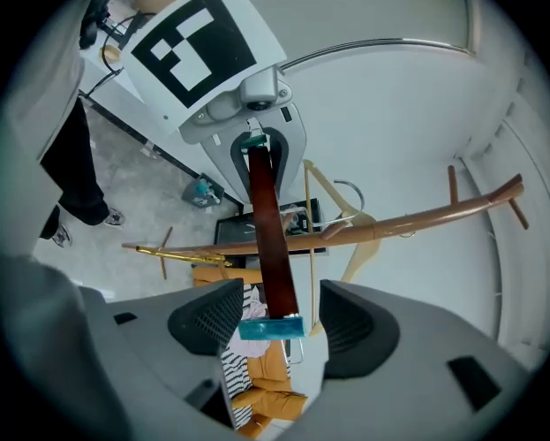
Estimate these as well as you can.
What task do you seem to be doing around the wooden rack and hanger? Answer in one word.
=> Hanging
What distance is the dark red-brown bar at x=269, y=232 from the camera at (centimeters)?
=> 13.4 cm
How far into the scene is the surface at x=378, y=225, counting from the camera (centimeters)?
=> 19.9 cm
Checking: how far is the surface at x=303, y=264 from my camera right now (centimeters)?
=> 117.1 cm
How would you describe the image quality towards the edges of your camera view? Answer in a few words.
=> Fisheye-distorted with dark corners
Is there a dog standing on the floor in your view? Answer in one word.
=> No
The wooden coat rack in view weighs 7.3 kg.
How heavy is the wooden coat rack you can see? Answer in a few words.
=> 7.3 kg
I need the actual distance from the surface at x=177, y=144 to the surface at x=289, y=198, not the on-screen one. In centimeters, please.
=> 114.5 cm
